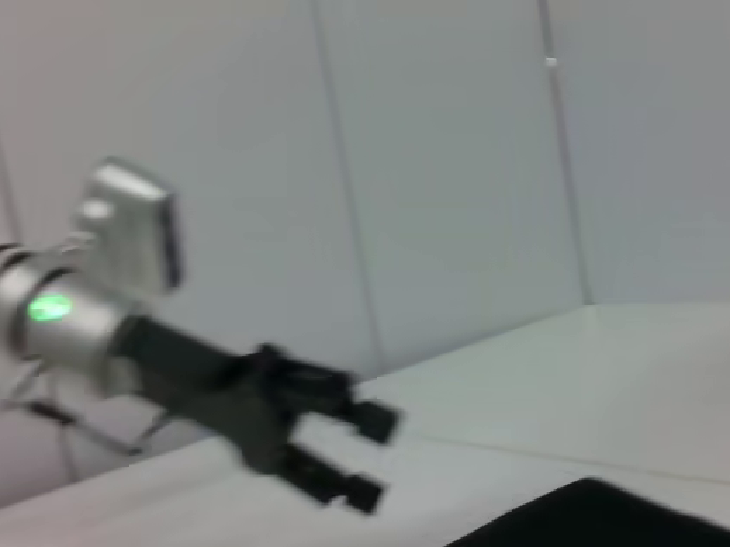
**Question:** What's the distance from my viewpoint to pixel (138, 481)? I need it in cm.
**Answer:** Approximately 79.0 cm.

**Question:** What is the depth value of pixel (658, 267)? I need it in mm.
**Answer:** Roughly 1213 mm from the viewpoint.

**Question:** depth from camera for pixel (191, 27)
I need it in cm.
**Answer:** Estimated at 96.3 cm.

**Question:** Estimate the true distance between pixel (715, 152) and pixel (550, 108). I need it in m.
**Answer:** I get 0.263 m.

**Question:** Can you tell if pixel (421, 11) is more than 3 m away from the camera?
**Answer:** No.

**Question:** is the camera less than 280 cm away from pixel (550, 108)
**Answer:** Yes.

